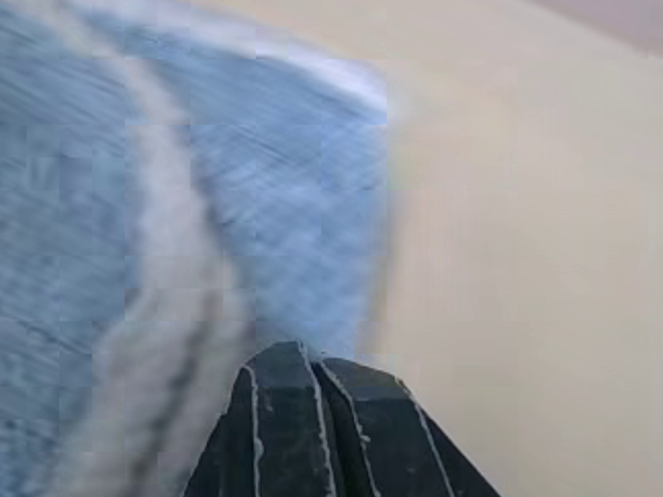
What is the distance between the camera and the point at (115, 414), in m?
~0.087 metres
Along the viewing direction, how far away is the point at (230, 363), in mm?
~96 millimetres
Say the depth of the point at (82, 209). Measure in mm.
~103 millimetres
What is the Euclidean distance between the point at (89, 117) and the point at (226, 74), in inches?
~1.0 inches
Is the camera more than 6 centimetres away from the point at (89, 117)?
Yes
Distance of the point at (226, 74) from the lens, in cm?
~12.7 centimetres
